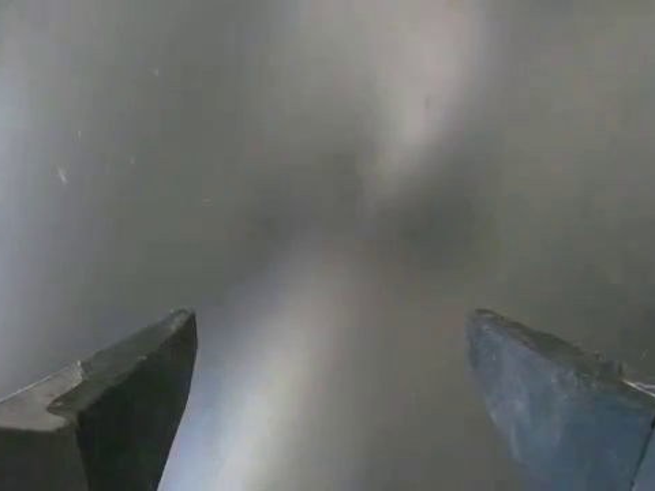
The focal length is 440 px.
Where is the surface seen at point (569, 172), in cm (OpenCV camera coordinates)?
(10.3, -3.1, 19.6)

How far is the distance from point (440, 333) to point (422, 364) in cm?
1.8

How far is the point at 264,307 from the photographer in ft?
0.685

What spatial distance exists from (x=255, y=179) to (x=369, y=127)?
0.054 metres

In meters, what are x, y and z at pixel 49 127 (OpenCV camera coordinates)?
(-0.129, -0.055, 0.195)

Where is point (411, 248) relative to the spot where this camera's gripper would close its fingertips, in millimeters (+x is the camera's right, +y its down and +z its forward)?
(36, -19, 93)

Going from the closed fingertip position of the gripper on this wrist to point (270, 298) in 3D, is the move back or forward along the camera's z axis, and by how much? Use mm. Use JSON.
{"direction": "forward", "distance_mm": 98}

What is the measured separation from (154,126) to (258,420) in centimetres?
15.2

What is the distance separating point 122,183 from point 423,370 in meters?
0.167

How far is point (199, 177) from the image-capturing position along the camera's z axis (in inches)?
7.79

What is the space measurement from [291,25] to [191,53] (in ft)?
0.147

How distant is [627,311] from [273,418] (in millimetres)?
172

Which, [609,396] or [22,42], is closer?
[609,396]

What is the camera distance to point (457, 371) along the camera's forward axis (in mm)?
213

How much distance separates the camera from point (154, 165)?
0.197m

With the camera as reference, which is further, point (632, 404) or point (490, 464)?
point (490, 464)

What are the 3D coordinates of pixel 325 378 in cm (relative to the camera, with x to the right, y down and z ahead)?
(-0.1, 6.5, 21.6)

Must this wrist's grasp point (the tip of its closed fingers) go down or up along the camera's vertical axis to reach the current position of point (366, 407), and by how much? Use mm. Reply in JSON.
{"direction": "down", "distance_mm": 59}

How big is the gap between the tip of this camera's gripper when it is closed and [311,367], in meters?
0.112

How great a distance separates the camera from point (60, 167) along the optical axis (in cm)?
19.9

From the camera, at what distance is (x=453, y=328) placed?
209mm

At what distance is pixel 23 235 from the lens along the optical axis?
20.5cm

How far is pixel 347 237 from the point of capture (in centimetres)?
20.2

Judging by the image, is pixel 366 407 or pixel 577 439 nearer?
pixel 577 439

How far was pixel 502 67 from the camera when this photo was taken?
0.618 feet
